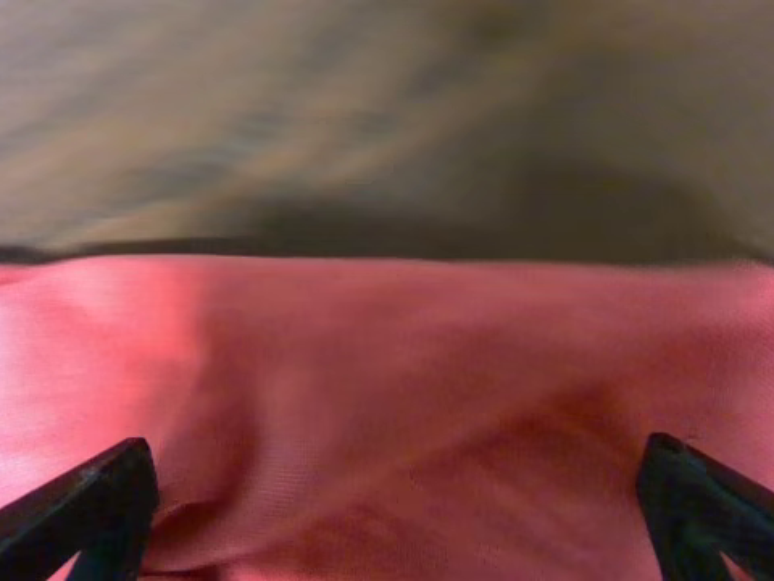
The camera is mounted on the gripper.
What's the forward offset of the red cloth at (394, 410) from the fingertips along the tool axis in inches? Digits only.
0.8
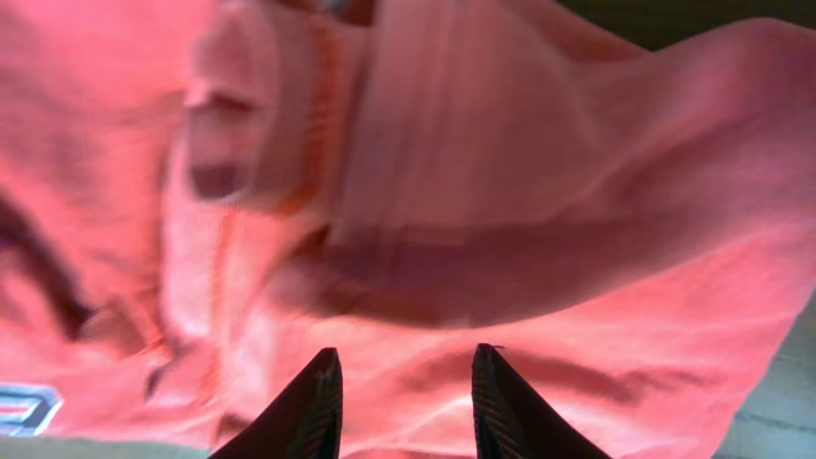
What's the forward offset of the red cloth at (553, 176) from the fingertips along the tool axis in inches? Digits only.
1.6
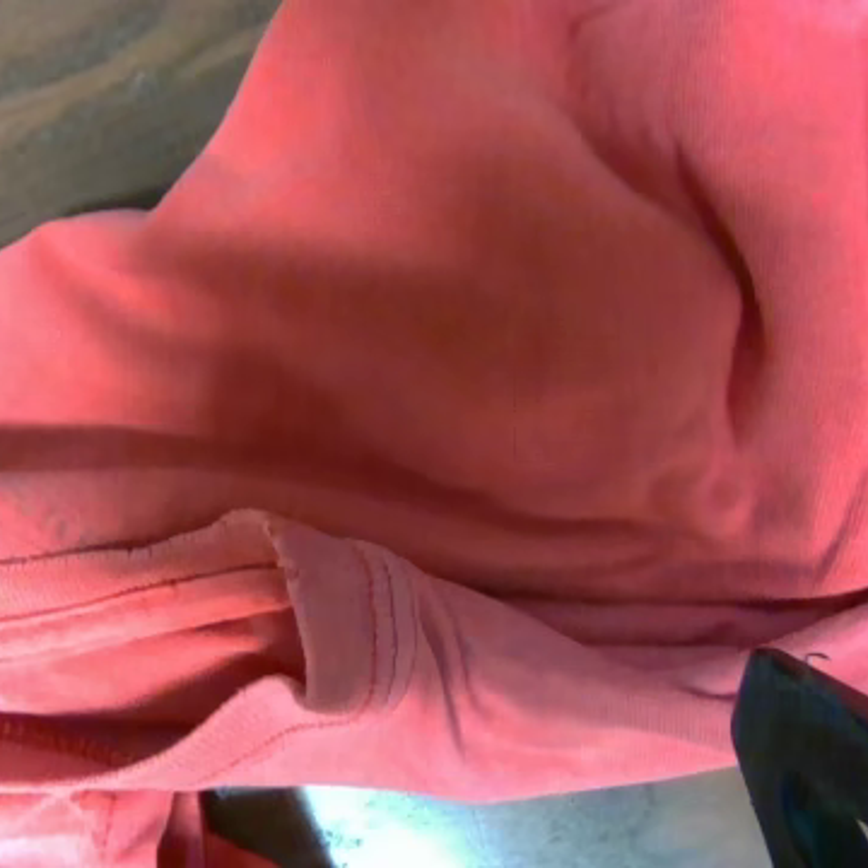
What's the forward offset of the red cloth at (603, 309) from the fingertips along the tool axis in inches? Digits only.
3.6
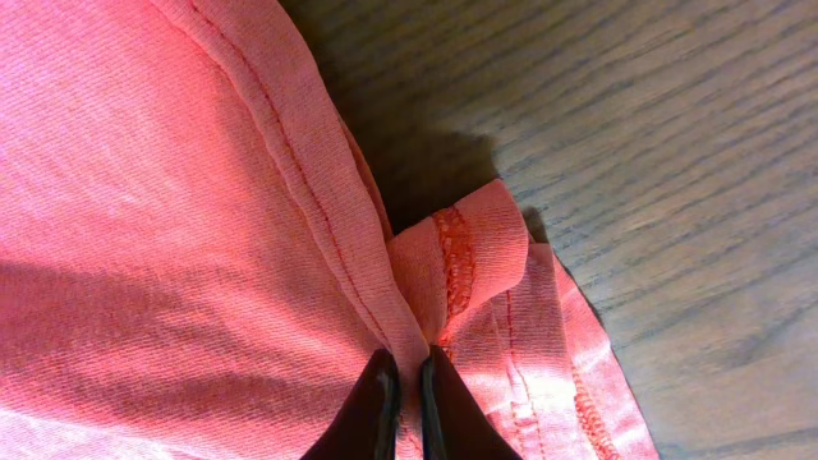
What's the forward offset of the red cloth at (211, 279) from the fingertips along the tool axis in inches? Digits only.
0.7
